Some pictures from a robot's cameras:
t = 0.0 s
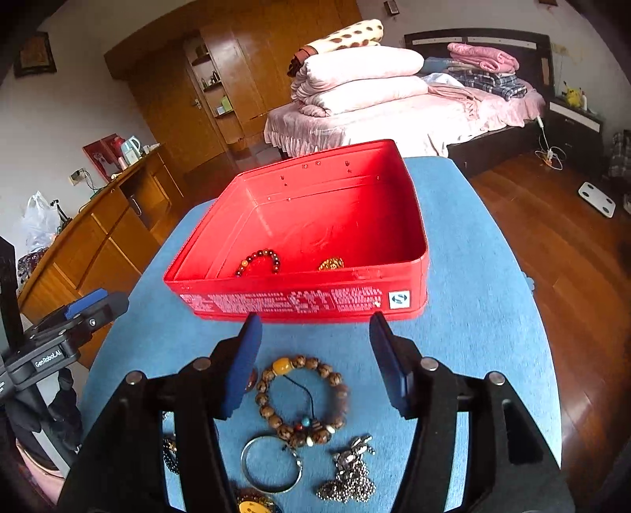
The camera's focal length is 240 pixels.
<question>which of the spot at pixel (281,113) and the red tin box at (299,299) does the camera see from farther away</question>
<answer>The spot at pixel (281,113).</answer>
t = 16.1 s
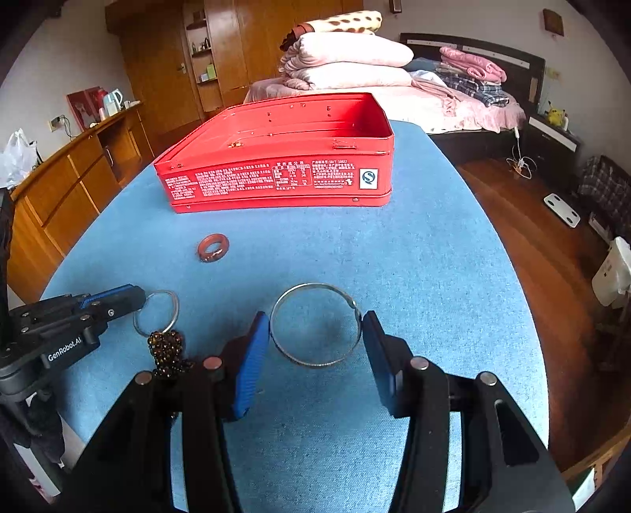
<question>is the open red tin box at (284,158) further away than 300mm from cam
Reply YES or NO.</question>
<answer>NO.</answer>
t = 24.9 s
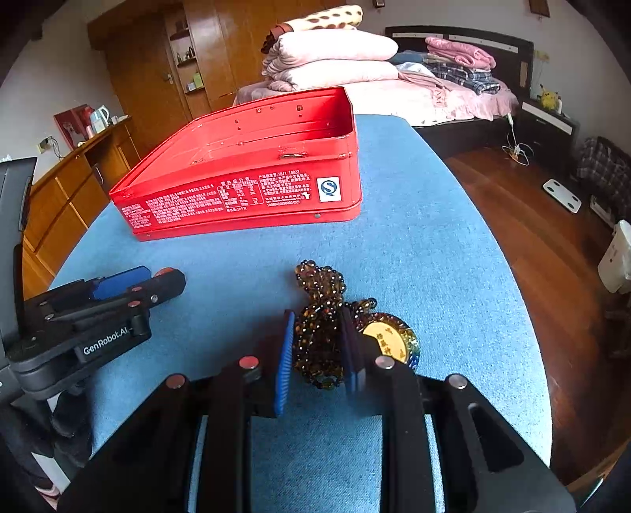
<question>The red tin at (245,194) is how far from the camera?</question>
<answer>171mm.</answer>
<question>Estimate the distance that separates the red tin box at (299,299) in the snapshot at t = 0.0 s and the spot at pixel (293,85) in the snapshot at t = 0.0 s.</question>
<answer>1385mm.</answer>
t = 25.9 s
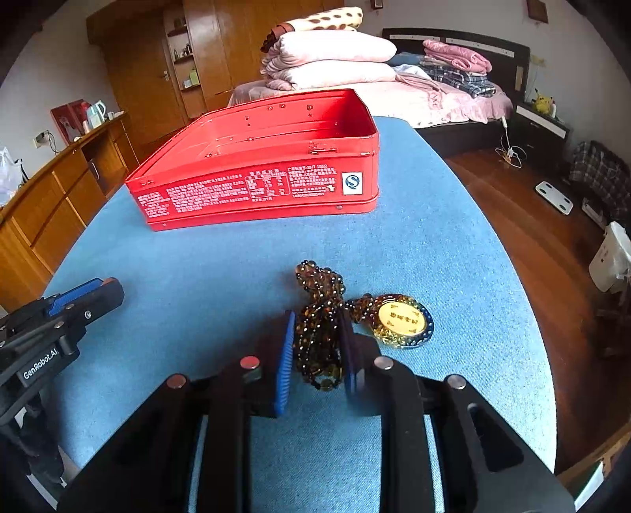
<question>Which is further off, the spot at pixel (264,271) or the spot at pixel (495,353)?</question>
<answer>The spot at pixel (264,271).</answer>
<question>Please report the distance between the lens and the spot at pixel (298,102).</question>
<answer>318mm.</answer>
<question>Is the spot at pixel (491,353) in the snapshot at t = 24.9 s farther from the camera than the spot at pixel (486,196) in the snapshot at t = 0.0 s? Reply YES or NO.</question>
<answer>NO.</answer>
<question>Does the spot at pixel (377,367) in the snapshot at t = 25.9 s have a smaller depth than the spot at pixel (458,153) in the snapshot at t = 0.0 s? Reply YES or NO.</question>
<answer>YES.</answer>
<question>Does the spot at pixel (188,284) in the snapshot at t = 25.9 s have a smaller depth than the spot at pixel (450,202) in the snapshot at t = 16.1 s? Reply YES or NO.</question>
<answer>YES.</answer>
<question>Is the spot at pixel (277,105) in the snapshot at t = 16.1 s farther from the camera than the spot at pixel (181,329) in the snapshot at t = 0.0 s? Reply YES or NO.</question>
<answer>YES.</answer>
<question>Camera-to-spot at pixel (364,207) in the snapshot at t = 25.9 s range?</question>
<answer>196mm.</answer>
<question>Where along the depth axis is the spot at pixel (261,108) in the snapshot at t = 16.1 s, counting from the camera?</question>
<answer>349mm.</answer>
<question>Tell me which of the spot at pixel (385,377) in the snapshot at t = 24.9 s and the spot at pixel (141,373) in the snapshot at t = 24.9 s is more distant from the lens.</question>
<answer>The spot at pixel (141,373) in the snapshot at t = 24.9 s.</answer>
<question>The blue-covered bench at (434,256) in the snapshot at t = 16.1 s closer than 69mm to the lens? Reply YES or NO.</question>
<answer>NO.</answer>
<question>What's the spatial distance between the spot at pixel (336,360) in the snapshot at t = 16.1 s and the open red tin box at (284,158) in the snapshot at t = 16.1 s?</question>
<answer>160mm.</answer>
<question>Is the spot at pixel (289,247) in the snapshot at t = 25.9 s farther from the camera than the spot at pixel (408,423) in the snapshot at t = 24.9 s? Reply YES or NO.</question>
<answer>YES.</answer>
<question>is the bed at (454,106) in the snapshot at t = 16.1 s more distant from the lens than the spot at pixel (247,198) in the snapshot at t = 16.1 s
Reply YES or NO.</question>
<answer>YES.</answer>
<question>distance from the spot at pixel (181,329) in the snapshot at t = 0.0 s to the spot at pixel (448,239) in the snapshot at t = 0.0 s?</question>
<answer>323mm.</answer>
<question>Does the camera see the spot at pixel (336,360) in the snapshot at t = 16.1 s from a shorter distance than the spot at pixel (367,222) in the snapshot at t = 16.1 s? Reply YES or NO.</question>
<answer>YES.</answer>
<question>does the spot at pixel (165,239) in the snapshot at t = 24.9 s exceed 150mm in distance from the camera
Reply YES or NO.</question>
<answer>YES.</answer>
